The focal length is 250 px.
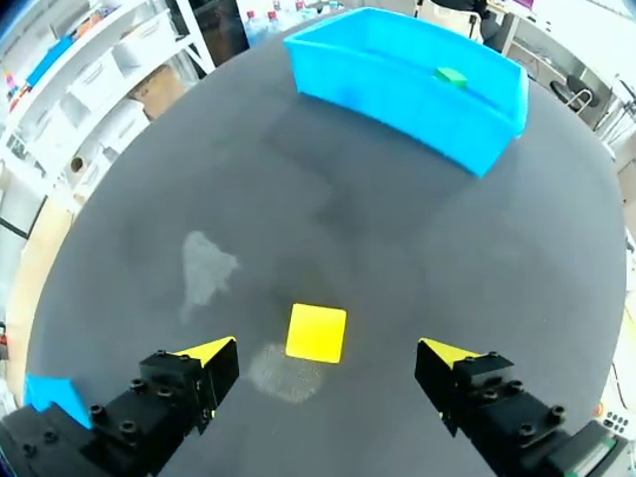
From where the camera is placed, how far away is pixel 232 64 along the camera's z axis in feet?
1.006

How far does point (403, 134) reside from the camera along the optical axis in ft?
0.708

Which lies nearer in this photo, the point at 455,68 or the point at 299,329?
the point at 299,329

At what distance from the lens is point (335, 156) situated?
0.211 m

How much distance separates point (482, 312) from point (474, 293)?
1.6 centimetres

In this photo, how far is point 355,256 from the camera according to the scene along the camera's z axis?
175mm

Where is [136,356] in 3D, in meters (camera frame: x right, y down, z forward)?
(-0.161, 0.100, 0.155)

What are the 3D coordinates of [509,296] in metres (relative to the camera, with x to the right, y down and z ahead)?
(0.152, 0.044, 0.150)

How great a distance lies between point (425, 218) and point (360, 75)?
13.5cm

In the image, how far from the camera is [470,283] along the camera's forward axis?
0.520 ft

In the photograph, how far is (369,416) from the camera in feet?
0.429

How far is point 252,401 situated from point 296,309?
7.9 centimetres

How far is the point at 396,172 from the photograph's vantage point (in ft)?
0.655

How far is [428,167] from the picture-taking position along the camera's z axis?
199 millimetres

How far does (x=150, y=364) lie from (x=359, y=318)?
13.0 centimetres

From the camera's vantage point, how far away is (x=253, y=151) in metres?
0.222

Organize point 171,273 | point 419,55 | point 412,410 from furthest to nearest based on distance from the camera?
1. point 419,55
2. point 171,273
3. point 412,410

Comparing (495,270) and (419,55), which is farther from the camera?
(419,55)

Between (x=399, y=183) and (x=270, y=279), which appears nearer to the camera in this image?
(x=270, y=279)

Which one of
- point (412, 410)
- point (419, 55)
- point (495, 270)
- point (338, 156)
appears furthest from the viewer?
point (419, 55)

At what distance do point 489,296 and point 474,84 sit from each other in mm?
267

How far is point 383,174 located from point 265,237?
4.30 inches

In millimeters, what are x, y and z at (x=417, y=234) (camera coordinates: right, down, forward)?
(75, -3, 177)
